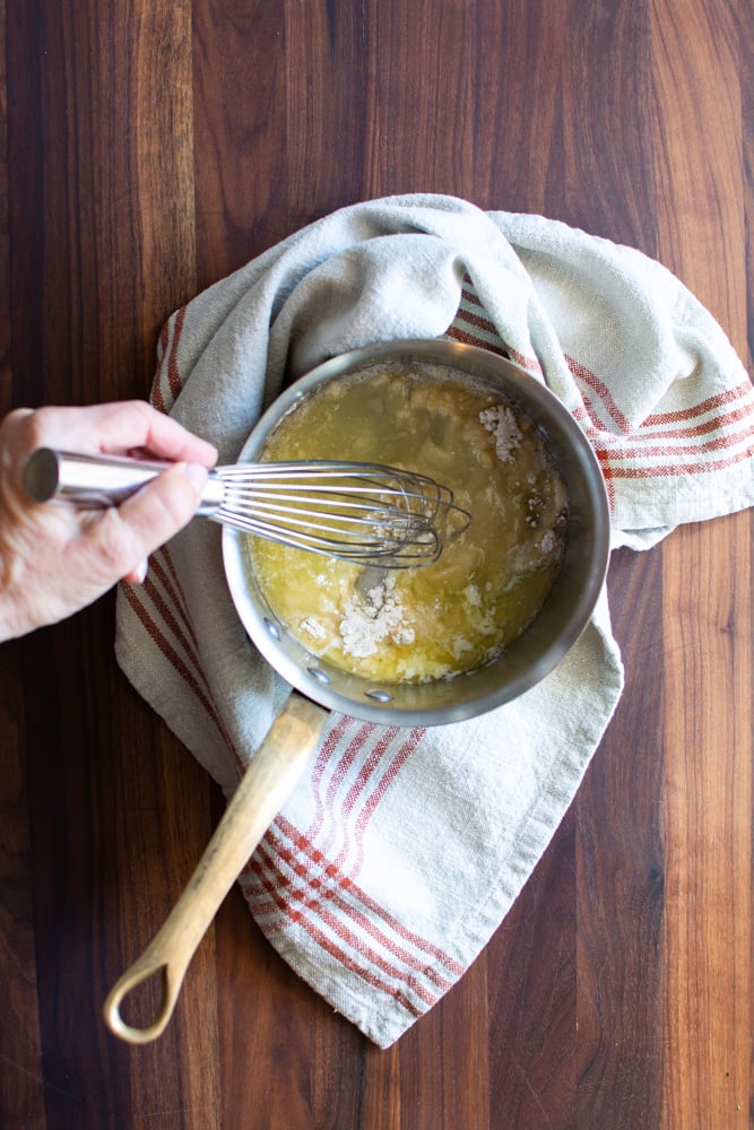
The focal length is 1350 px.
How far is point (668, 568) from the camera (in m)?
0.682
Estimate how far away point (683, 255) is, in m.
0.679
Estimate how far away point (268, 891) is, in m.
0.653
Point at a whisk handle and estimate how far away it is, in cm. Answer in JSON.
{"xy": [98, 479], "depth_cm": 49.4}
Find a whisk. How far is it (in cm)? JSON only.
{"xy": [285, 502], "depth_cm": 61.6}
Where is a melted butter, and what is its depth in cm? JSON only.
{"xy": [467, 565], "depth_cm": 65.1}
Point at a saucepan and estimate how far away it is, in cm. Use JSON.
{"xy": [377, 694], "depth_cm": 64.1}
